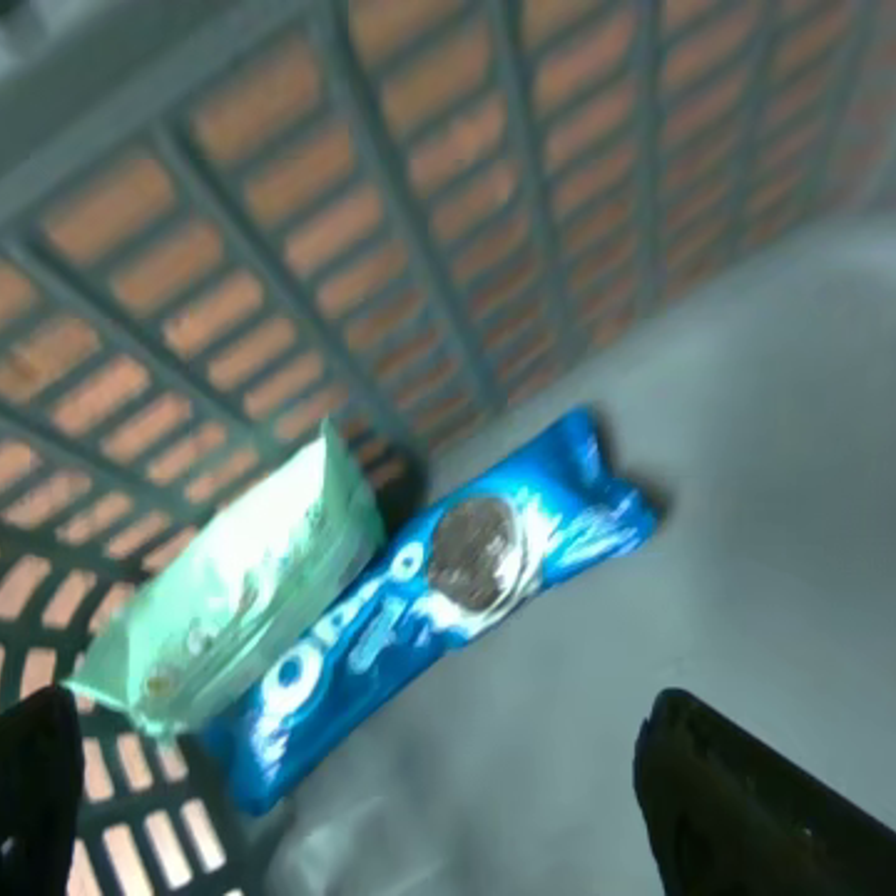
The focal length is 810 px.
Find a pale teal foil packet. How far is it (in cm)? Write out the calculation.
Location: (267, 563)
Edges: (119, 711), (363, 476)
Size in the image = √((363 - 119)² + (711 - 476)²) = 339 px
Real size ≈ 11.2 cm
Distance from the camera = focal length · real size / size in the image = 810 · 11.2 / 339 = 26.8 cm
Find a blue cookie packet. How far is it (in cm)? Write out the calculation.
Location: (543, 513)
Edges: (213, 755), (608, 473)
Size in the image = √((608 - 213)² + (755 - 473)²) = 485 px
Real size ≈ 18.7 cm
Distance from the camera = focal length · real size / size in the image = 810 · 18.7 / 485 = 31.2 cm
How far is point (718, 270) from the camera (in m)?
0.318
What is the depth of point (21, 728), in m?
0.085
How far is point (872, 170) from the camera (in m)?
0.298
